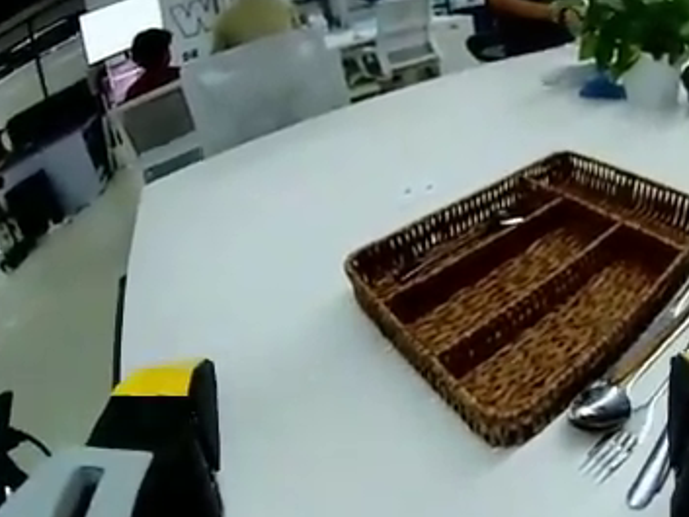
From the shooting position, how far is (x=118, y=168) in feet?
13.709

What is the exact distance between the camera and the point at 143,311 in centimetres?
52.6

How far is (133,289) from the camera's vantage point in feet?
1.888

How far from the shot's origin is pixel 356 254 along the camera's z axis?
17.13 inches

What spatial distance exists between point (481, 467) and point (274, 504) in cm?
16.0

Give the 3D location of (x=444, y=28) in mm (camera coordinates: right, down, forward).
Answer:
(704, -1724, 2681)

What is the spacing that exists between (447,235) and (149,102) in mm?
1754

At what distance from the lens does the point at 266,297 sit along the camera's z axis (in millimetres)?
495

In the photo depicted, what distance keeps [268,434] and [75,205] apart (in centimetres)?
396.6

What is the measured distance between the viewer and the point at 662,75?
0.600 meters

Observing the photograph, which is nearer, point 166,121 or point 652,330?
point 652,330

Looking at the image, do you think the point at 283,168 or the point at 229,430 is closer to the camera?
the point at 229,430

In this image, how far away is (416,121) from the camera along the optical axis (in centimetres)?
87.8

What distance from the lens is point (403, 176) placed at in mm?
666

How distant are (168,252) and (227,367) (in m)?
0.307

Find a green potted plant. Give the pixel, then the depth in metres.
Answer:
(643,22), 0.526 metres

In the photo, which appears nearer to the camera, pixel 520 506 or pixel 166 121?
pixel 520 506

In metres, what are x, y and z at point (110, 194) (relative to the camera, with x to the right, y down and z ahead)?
(-2.357, -0.517, 3.584)
